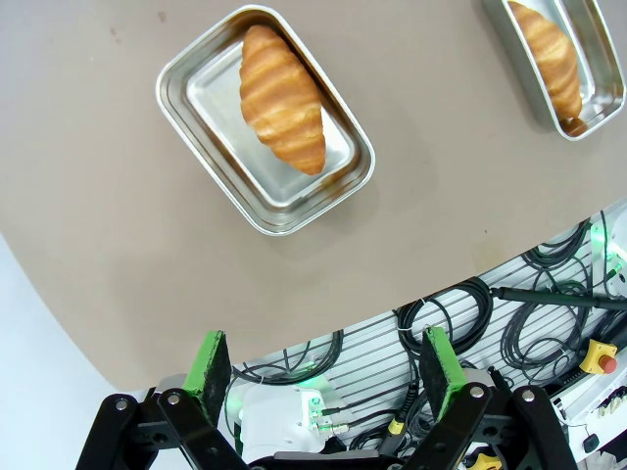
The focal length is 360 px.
Give me the range from the camera to pixel (171, 201). No need to be exact. -> It's roughly 36 cm from the lens.
what is distance of pixel (580, 326) to the camera
No need to be exact. -> Close to 61 cm.
How far does pixel (543, 101) lie from the point of view of this shot? No need to be exact. -> The depth is 28 cm.
How far does pixel (418, 23) lie from the point of view of this shot? No need to be exact. -> 29 cm from the camera.
Does pixel (48, 13) or pixel (35, 172) sit farther from the camera? -> Pixel (35, 172), I'd say.
Tell me the distance from the viewpoint to pixel (542, 131). No need to be exact. -> Maybe 33 cm.
